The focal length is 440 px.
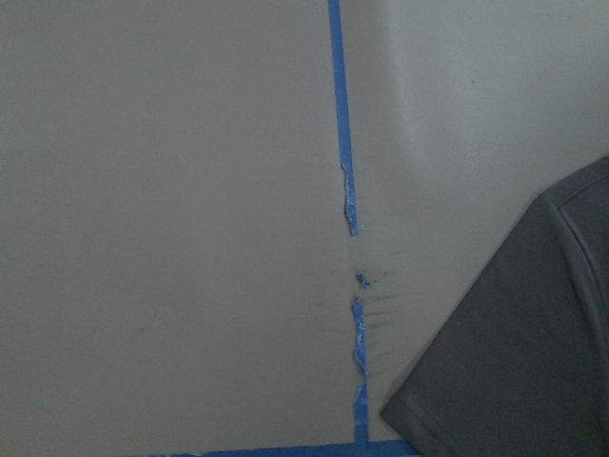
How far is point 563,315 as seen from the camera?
1.101 ft

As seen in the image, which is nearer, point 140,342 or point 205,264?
point 140,342

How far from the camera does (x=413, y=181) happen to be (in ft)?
1.155

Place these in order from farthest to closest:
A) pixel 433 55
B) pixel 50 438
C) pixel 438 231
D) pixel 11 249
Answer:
1. pixel 433 55
2. pixel 438 231
3. pixel 11 249
4. pixel 50 438

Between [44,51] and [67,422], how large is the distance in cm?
27.1

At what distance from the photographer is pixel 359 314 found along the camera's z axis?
0.313 meters

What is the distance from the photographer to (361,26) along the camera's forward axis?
1.286ft

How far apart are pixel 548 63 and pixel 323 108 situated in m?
0.225

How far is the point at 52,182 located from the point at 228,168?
0.123 meters

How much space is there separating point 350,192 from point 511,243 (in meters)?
0.133

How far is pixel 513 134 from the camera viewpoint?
0.380 m

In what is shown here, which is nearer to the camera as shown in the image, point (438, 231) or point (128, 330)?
point (128, 330)

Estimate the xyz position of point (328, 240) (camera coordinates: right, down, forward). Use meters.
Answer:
(0.018, 0.007, 0.327)

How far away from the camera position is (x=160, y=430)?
0.273 meters

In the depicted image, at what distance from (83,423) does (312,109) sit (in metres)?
0.273

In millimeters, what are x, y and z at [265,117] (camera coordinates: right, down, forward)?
(-31, -90, 351)

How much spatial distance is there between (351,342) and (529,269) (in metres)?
0.154

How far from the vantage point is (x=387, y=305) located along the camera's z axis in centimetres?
31.8

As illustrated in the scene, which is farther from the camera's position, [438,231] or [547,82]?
[547,82]

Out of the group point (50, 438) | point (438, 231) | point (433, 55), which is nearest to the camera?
point (50, 438)

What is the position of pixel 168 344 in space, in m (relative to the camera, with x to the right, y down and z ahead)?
(-0.089, 0.074, 0.289)

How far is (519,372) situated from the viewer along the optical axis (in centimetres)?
31.7

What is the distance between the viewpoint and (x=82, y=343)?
282mm
